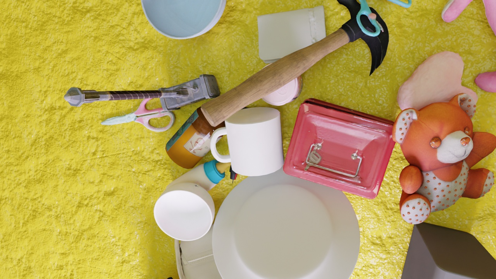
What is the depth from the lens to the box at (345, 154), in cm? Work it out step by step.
Edges: (291, 134), (388, 162)
True span across the line of sight ~ 16.2 cm
Apparent span = sqrt((388 - 291)**2 + (162 - 134)**2) = 101 px
Focal length ~ 360 px
Depth = focal length * true span / apparent span = 360 * 16.2 / 101 = 57.7 cm
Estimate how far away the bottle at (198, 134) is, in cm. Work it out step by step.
Edges: (223, 122), (182, 167)
True span across the line of sight ~ 11.0 cm
Apparent span = sqrt((223 - 182)**2 + (167 - 122)**2) = 61 px
Depth = focal length * true span / apparent span = 360 * 11.0 / 61 = 64.9 cm
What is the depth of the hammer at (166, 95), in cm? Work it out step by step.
Edges: (69, 104), (219, 89)
True span across the line of sight ~ 22.0 cm
Apparent span = sqrt((219 - 69)**2 + (104 - 89)**2) = 151 px
Depth = focal length * true span / apparent span = 360 * 22.0 / 151 = 52.5 cm
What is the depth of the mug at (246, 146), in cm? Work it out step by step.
Edges: (210, 141), (282, 141)
True span across the line of sight ~ 12.1 cm
Apparent span = 282 - 210 = 72 px
Depth = focal length * true span / apparent span = 360 * 12.1 / 72 = 60.5 cm
